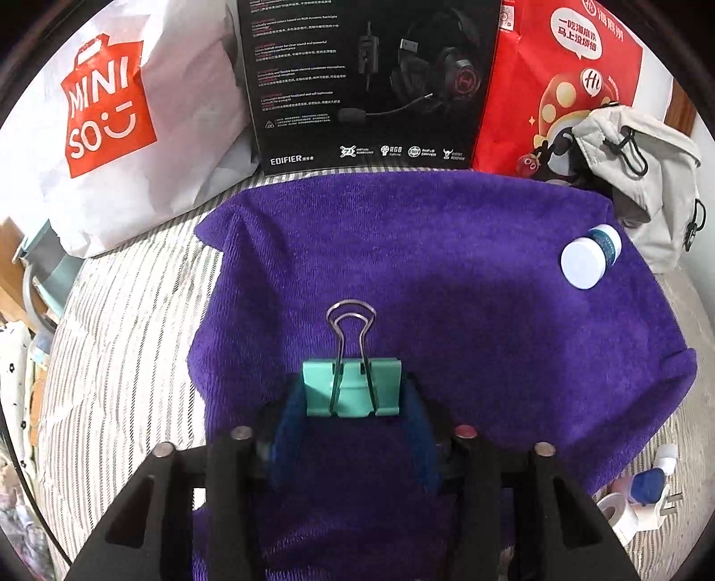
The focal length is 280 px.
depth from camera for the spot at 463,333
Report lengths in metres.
0.140 metres.
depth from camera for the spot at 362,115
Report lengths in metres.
0.192 metres.
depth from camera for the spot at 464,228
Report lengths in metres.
0.181 metres.
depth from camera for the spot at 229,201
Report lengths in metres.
0.150 metres.
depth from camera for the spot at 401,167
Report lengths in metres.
0.240 metres.
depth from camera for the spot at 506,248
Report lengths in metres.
0.174 metres.
